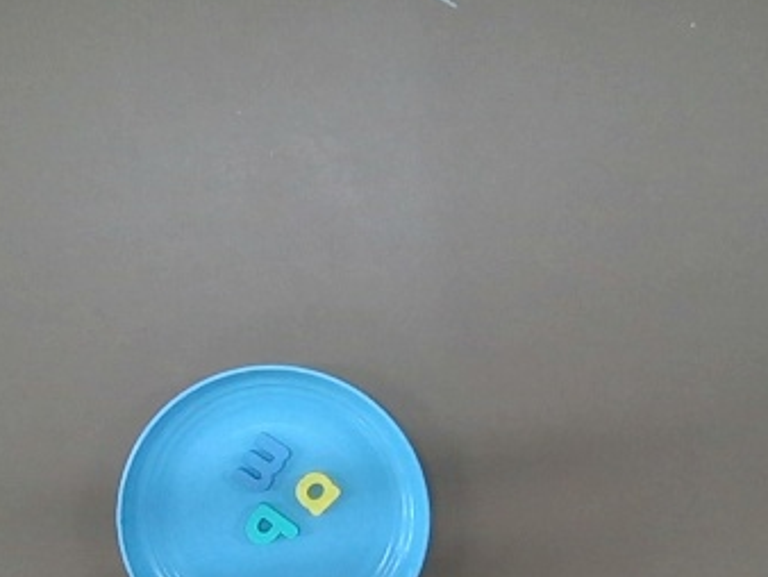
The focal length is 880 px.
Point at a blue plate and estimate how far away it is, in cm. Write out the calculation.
Pixel: (271, 564)
Edge pixels: (119, 517), (428, 517)
Span in pixels = 428 − 119 = 309 px
True span ≈ 19.6 cm
Distance from the camera = focal length × true span / span in pixels = 880 × 19.6 / 309 = 55.8 cm
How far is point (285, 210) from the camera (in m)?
0.556
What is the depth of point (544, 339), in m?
0.565
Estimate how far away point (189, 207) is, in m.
0.555
